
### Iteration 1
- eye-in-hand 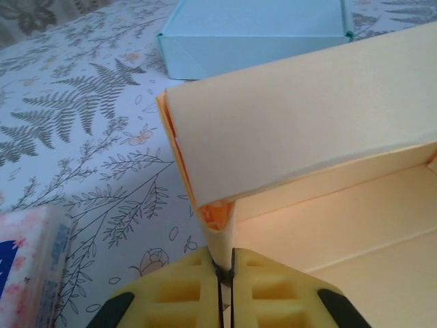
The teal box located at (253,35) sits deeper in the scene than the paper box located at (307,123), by 0.137 meters.
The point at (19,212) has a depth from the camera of 0.142 meters.

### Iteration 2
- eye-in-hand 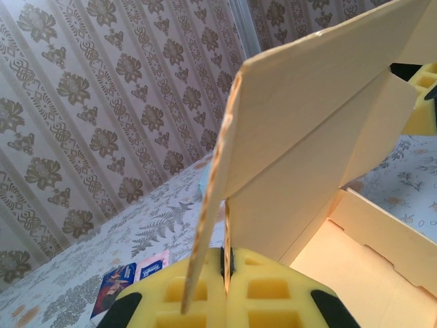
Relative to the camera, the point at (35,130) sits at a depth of 0.546 meters.
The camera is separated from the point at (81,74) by 0.593 meters.

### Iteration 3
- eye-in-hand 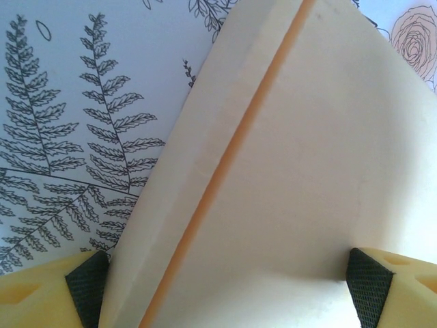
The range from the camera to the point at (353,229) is 0.107 meters.
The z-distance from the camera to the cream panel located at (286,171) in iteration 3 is 0.088 meters.

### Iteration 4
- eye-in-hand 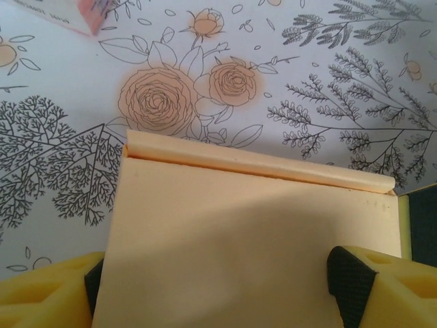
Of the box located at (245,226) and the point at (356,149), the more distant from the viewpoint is the point at (356,149).
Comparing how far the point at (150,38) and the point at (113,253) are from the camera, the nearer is the point at (113,253).
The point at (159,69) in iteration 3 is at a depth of 0.087 meters.
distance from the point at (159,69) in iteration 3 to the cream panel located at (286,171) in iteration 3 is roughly 0.054 meters
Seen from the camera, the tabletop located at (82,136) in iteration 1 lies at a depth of 0.214 meters.
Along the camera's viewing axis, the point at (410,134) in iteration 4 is 0.158 meters out.
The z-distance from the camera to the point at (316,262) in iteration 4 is 0.089 meters.
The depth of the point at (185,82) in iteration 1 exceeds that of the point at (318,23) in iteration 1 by 0.044 meters.
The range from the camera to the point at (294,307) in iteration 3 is 0.104 meters.
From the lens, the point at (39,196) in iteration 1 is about 0.182 meters away.
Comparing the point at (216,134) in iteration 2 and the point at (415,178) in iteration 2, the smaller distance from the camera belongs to the point at (415,178) in iteration 2.
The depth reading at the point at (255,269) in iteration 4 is 0.082 meters.
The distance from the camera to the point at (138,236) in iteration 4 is 0.074 meters.
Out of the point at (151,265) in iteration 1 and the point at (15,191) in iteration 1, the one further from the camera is the point at (15,191) in iteration 1.
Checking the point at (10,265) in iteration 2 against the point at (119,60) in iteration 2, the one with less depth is the point at (10,265) in iteration 2.
